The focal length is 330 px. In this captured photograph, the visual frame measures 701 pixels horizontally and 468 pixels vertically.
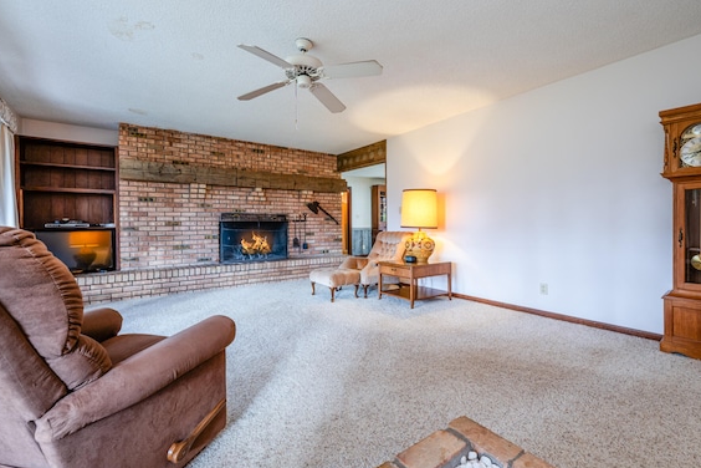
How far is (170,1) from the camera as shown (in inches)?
80.8

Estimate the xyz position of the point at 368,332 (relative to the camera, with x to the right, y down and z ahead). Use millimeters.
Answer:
(166, 870, 2921)

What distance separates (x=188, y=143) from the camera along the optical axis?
5050 millimetres

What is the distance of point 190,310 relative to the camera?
12.3 feet

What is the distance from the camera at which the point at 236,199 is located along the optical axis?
5.46 metres

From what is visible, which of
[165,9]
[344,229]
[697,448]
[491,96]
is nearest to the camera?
[697,448]

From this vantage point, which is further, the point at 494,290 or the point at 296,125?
the point at 296,125

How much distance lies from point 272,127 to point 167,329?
2.95 m

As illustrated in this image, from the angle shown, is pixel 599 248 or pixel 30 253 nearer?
pixel 30 253

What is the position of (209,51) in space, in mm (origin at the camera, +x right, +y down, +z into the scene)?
(-1132, -1472, 2638)

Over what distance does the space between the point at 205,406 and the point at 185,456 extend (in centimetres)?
18

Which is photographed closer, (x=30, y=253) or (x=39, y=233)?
(x=30, y=253)

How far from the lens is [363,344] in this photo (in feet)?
8.71

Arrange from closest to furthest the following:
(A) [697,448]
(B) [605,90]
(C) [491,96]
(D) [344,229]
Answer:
(A) [697,448], (B) [605,90], (C) [491,96], (D) [344,229]

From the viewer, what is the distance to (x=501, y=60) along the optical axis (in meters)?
2.75

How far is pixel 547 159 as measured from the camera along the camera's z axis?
10.8 ft

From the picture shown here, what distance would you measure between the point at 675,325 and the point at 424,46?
2.77 m

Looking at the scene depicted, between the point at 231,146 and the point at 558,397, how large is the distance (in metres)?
5.29

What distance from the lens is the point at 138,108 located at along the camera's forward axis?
3.98 meters

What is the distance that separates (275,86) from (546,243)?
3.01m

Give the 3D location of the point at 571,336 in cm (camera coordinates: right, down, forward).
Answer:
(187, 86, 274)

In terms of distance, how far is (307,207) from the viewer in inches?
244

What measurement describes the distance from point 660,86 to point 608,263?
1512 mm
